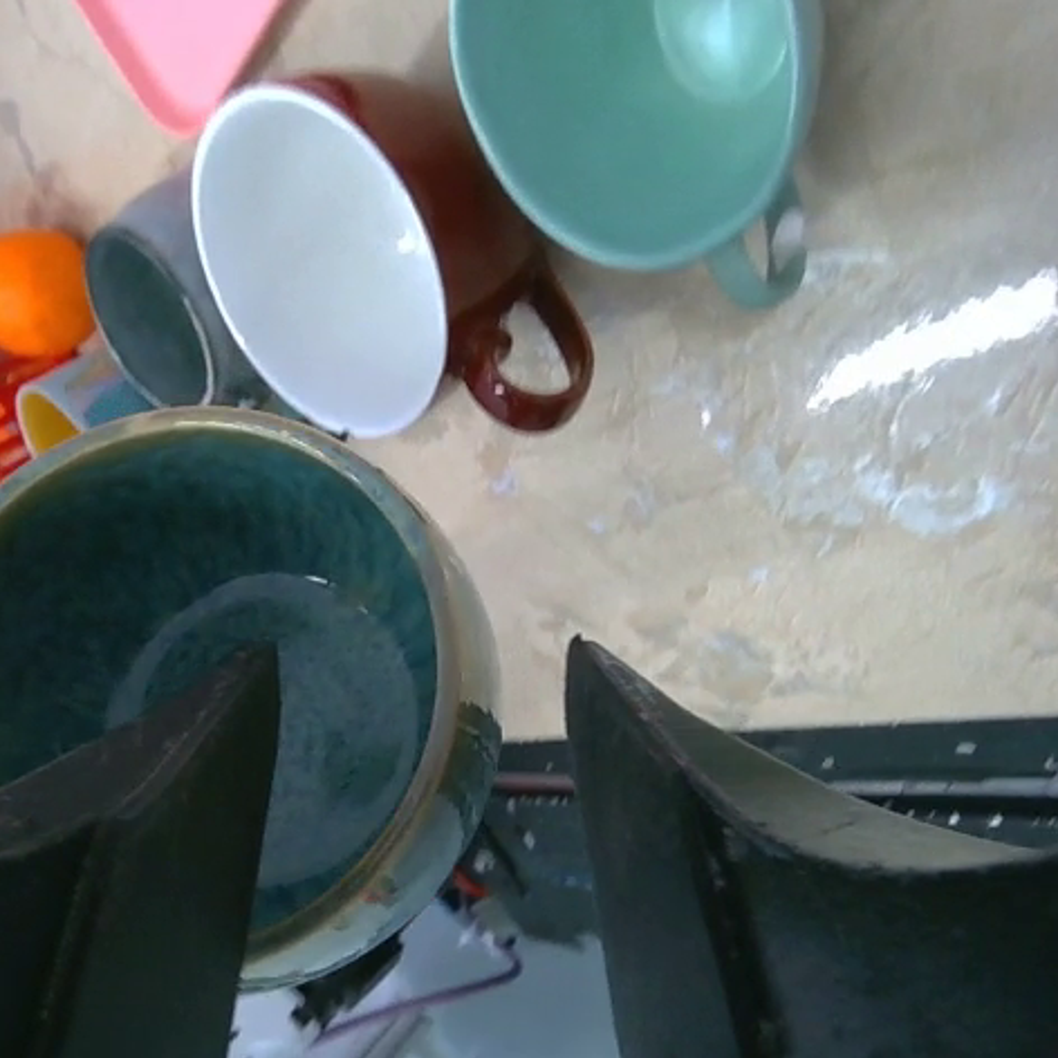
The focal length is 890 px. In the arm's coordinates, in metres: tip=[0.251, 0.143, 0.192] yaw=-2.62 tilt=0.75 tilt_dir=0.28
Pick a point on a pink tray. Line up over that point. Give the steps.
Pink tray: at (180, 50)
Where the gripper would land: (854, 306)
Offset right in the image ≈ -0.296 m
Offset up in the image ≈ 0.028 m
Image right, in the arm's axes = (cos(yaw), sin(yaw)) = (cos(-2.62), sin(-2.62)) = (-0.867, -0.498)
Image up, in the arm's axes = (-sin(yaw), cos(yaw)) = (0.498, -0.867)
Move = offset right * image right + offset up * image up = -0.296 * (-0.867, -0.498) + 0.028 * (0.498, -0.867) = (0.271, 0.123) m
Target = tip + move = (0.251, 0.143) + (0.271, 0.123) = (0.522, 0.266) m
Distance to move = sqrt(0.271^2 + 0.123^2) = 0.298 m
Lined up before moving (within 0.02 m)? 0.298 >= 0.02, so no
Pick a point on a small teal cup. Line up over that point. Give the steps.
Small teal cup: at (639, 124)
Where the gripper would land: (854, 306)
Offset right in the image ≈ -0.062 m
Offset up in the image ≈ 0.043 m
Image right, in the arm's axes = (cos(yaw), sin(yaw)) = (cos(-2.62), sin(-2.62)) = (-0.867, -0.498)
Image up, in the arm's axes = (-sin(yaw), cos(yaw)) = (0.498, -0.867)
Move = offset right * image right + offset up * image up = -0.062 * (-0.867, -0.498) + 0.043 * (0.498, -0.867) = (0.075, -0.006) m
Target = tip + move = (0.251, 0.143) + (0.075, -0.006) = (0.326, 0.137) m
Distance to move = sqrt(0.075^2 + (-0.006)^2) = 0.075 m
Lined up before moving (within 0.02 m)? 0.075 >= 0.02, so no
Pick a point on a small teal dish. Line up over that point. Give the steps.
Small teal dish: at (184, 536)
Where the gripper would land: (854, 306)
Offset right in the image ≈ -0.050 m
Offset up in the image ≈ 0.006 m (as if seen from straight overhead; perspective puts the point's pixel below the landing spot)
Image right, in the arm's axes = (cos(yaw), sin(yaw)) = (cos(-2.62), sin(-2.62)) = (-0.867, -0.498)
Image up, in the arm's axes = (-sin(yaw), cos(yaw)) = (0.498, -0.867)
Move = offset right * image right + offset up * image up = -0.050 * (-0.867, -0.498) + 0.006 * (0.498, -0.867) = (0.046, 0.020) m
Target = tip + move = (0.251, 0.143) + (0.046, 0.020) = (0.297, 0.163) m
Distance to move = sqrt(0.046^2 + 0.020^2) = 0.050 m
Lined up before moving (within 0.02 m)? 0.050 >= 0.02, so no
